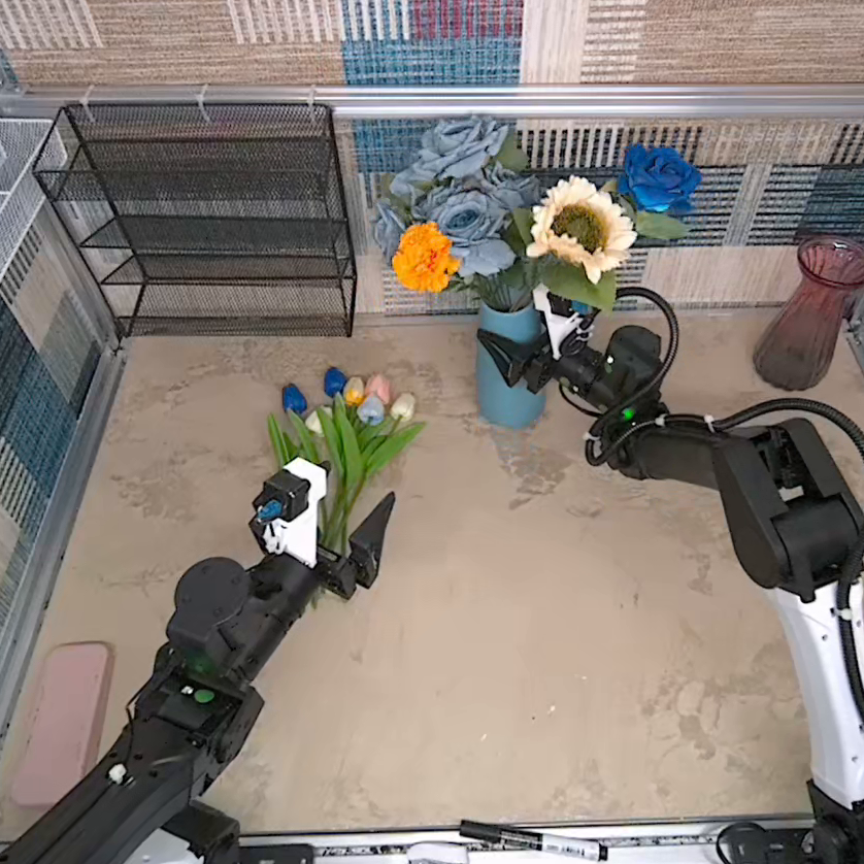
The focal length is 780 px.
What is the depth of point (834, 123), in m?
1.04
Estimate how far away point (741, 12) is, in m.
0.92
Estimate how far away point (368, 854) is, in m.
0.78
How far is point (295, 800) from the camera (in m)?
0.80
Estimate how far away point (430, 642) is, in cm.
91.1
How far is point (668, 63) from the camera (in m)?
0.97
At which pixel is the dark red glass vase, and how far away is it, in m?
(798, 350), 1.081 m
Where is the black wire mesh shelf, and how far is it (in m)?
(194, 218), 1.122 m
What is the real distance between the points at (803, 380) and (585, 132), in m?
0.47
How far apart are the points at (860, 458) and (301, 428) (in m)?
0.70
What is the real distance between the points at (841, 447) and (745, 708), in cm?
41.6
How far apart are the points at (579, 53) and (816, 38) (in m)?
0.28
